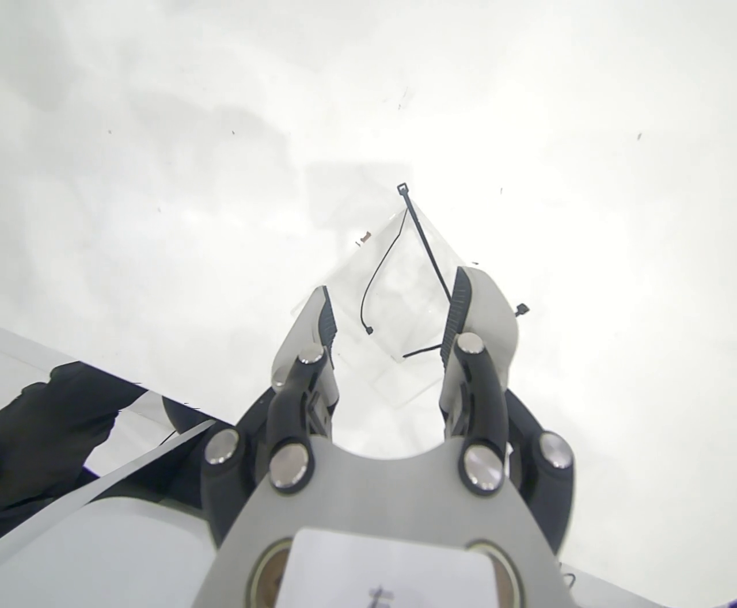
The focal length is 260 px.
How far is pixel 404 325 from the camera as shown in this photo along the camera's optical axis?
187 mm

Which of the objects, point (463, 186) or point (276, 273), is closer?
point (463, 186)

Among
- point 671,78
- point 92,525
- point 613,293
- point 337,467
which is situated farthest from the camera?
point 92,525

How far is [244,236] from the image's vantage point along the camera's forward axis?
17.3 cm

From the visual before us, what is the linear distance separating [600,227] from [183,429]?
3.006 ft

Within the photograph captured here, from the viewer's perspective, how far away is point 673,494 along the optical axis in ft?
0.74

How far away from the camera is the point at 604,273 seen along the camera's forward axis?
168mm

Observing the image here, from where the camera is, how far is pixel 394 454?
225 mm

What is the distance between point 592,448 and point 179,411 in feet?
2.81

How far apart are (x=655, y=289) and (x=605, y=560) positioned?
0.975ft

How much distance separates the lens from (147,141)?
158mm

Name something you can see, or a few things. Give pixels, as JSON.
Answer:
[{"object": "clear plastic bag", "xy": [402, 277]}]

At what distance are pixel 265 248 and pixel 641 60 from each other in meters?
0.24

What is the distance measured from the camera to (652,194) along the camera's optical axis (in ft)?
0.50

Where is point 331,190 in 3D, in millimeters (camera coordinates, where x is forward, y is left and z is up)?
(161, 37, 59)

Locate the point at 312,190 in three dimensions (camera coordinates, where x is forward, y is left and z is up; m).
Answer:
(0.162, 0.049, 0.059)

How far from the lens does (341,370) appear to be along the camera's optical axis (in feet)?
0.67

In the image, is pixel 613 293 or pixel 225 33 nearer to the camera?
pixel 225 33
